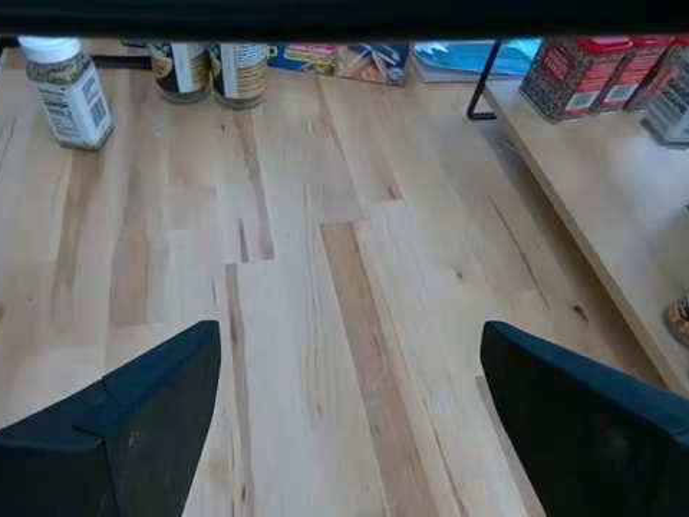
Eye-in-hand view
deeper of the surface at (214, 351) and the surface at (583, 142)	The surface at (583, 142).
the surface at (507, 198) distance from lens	47.4 cm.
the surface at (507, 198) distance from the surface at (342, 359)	24.7 cm.
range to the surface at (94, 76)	40.3 cm.
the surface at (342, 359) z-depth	34.8 cm.
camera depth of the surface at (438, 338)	37.0 cm.
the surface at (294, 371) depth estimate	33.7 cm.
